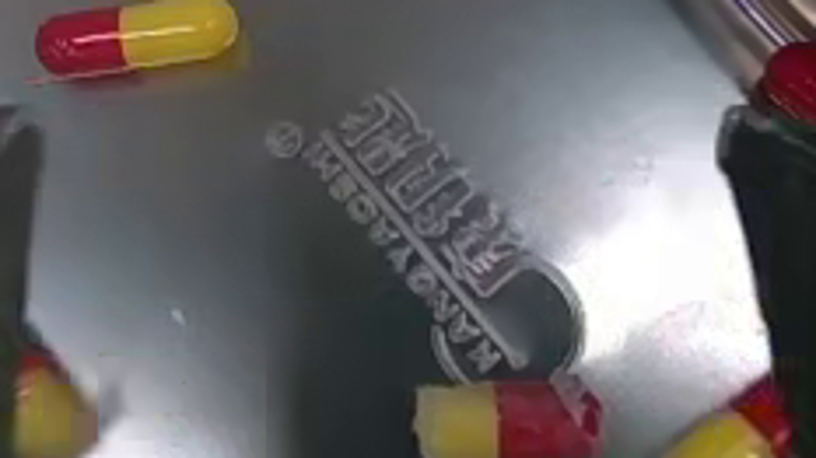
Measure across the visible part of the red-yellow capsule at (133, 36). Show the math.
Actual size: about 2.3 cm
Opposite edges: (36, 52), (237, 21)
Size in the image = sqrt((237 - 36)^2 + (52 - 21)^2) = 203 px
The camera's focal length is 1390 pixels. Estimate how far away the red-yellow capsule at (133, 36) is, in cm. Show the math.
Distance = focal length * actual size / size in the image = 1390 * 2.3 / 203 = 15.7 cm
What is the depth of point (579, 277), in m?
0.140
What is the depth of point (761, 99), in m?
0.141
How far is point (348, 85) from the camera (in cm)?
15.2
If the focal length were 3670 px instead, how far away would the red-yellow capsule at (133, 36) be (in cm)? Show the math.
Distance = focal length * actual size / size in the image = 3670 * 2.3 / 203 = 41.6 cm
